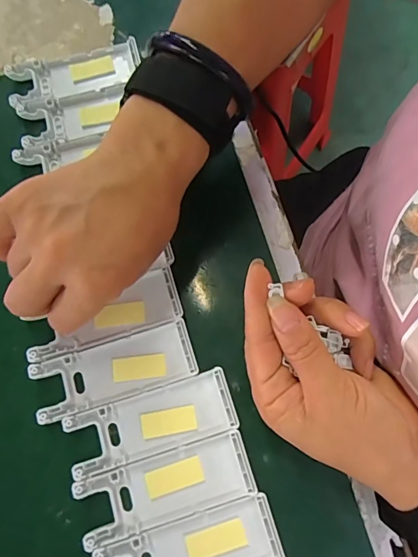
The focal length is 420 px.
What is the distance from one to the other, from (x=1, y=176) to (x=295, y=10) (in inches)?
9.37

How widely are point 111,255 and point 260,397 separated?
0.367 feet

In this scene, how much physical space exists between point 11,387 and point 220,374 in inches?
5.58

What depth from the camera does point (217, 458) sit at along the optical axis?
0.261 metres

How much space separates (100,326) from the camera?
11.42 inches

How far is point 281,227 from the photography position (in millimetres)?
307

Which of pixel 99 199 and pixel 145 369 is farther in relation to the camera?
pixel 145 369

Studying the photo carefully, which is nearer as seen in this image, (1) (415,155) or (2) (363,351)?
(1) (415,155)

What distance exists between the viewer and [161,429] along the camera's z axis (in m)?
0.269

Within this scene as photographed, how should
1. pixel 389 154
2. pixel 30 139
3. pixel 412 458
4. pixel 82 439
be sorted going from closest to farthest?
pixel 412 458 < pixel 389 154 < pixel 82 439 < pixel 30 139

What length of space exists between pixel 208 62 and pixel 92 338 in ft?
0.606

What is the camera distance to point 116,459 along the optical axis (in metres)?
0.265

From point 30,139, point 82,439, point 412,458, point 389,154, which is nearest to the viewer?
point 412,458

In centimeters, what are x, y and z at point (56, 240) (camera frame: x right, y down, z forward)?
(-7.6, -1.9, 21.2)

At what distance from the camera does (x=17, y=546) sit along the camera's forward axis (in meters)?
0.259

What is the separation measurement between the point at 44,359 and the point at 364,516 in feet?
0.735

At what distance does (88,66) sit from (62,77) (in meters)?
0.023

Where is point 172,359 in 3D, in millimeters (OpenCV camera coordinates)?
(-24, 54, 281)

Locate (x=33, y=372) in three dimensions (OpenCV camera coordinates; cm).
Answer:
(-11.4, 6.1, 27.6)

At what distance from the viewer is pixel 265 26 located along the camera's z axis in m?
0.235

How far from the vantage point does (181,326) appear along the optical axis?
27.9 centimetres

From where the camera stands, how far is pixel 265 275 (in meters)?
0.231
